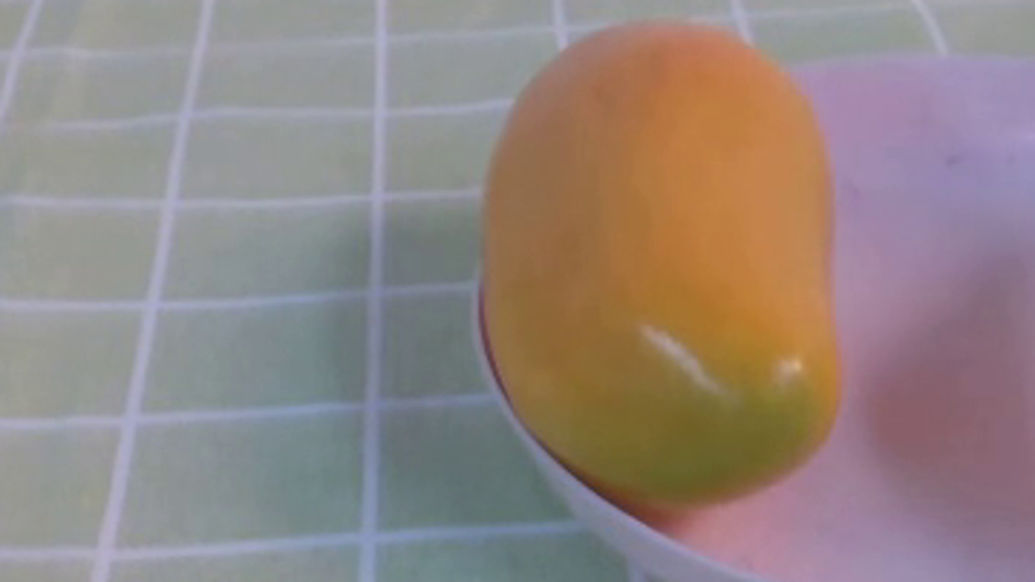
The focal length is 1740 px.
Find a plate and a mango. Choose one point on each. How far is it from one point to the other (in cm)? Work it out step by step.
Plate: at (967, 531), depth ≈ 31.3 cm
Mango: at (658, 191), depth ≈ 29.3 cm
Difference in the image plane ≈ 8.0 cm
Depth difference = 31.3 − 29.3 = 2.0 cm
Total distance = √(difference in the image plane² + depth difference²) = √(8.0² + 2.0²) = 8.2 cm
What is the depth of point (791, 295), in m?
0.284
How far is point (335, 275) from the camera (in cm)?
38.6
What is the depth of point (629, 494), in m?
0.297
